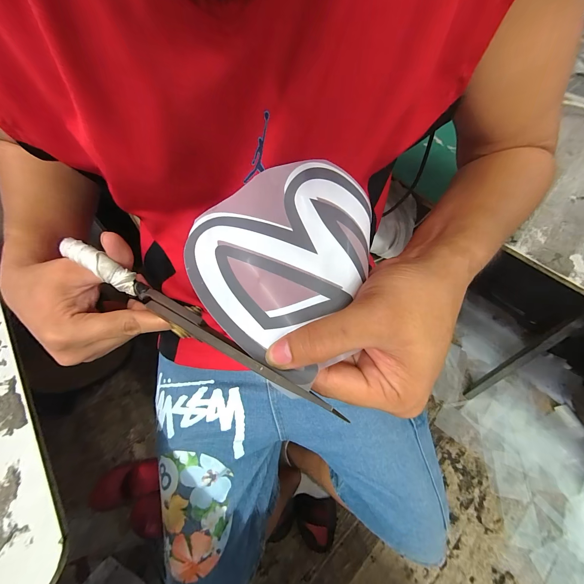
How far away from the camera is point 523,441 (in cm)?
91.9

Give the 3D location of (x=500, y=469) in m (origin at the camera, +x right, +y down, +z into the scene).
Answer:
(0.682, 0.579, 0.853)

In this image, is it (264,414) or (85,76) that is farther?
(264,414)

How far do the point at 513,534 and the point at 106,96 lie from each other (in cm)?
128.4

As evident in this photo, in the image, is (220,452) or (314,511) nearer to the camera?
(220,452)

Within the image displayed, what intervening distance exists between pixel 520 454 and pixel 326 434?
966 mm

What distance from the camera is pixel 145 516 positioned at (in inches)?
28.10

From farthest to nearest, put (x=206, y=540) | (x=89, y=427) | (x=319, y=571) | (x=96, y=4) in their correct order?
(x=89, y=427) > (x=319, y=571) > (x=206, y=540) > (x=96, y=4)

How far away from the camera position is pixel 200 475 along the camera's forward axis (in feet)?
1.10

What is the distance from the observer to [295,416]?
35.9 cm

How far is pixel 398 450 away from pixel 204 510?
26.9 cm

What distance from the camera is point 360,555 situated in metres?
0.74

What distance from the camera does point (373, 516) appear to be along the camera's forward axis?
39.4cm

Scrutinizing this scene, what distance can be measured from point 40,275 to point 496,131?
0.40 meters

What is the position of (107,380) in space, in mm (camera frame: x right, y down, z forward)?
(-710, 340, 1003)

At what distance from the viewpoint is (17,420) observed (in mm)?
228

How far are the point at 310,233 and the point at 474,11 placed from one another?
0.572ft

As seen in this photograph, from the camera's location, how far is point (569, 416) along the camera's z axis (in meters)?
0.90

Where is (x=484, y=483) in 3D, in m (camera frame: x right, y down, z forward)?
(0.616, 0.612, 0.834)

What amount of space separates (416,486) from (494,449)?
790mm

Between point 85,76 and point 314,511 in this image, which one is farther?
point 314,511

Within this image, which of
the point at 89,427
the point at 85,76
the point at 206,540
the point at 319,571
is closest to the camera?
the point at 85,76

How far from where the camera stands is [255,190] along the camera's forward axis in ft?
0.62
